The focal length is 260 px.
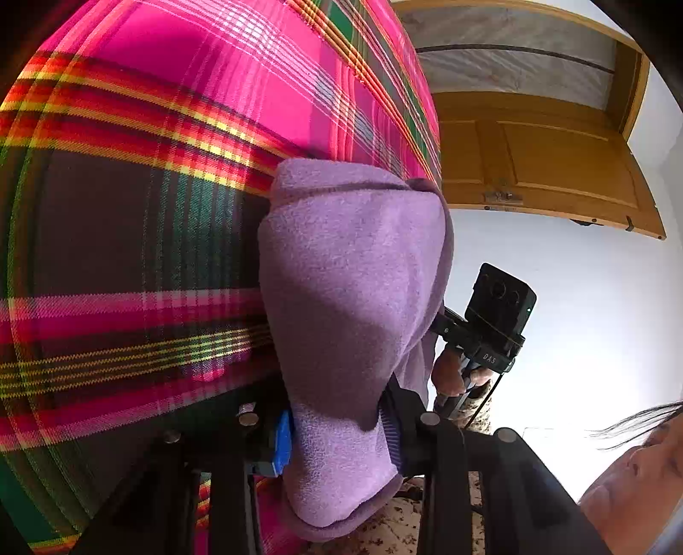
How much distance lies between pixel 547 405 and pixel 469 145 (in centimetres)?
140.5

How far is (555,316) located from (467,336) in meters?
1.17

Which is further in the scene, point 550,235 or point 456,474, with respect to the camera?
point 550,235

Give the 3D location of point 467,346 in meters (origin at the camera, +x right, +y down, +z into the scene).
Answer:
(0.127, 0.047, 0.232)

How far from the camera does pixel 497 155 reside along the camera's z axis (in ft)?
3.33

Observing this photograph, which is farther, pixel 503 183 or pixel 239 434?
pixel 503 183

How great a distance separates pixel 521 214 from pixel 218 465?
1373 mm

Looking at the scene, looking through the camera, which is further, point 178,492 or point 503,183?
point 503,183

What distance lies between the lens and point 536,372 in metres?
0.96

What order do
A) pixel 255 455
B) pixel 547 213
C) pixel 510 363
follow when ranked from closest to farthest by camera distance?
pixel 255 455 → pixel 510 363 → pixel 547 213

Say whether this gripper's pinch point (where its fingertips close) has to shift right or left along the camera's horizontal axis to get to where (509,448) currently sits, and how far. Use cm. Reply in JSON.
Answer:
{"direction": "right", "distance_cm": 5.2}

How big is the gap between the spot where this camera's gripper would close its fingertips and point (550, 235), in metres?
1.34

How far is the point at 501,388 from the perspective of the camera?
102.7 centimetres

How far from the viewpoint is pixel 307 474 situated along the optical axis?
93 millimetres

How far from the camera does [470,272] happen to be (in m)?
1.15

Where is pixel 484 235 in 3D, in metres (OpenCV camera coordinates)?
(0.706, -0.309, 1.093)

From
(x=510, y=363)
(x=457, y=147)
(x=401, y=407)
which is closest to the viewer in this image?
(x=401, y=407)

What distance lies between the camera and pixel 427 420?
77 millimetres

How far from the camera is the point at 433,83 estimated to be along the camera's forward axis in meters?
1.27

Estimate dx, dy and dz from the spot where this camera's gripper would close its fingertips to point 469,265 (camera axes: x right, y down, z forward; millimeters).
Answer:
(639, -199, 1018)

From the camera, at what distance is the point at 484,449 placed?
63mm

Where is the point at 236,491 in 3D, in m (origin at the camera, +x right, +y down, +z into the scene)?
(-0.025, 0.048, 0.048)

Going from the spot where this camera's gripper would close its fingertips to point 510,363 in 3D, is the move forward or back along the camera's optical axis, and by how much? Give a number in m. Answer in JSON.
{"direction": "forward", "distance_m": 0.092}

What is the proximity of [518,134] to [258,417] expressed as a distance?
1.68 meters

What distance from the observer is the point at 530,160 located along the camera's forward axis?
0.92 metres

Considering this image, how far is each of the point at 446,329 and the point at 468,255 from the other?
42.72 inches

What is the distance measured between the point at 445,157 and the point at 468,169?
153mm
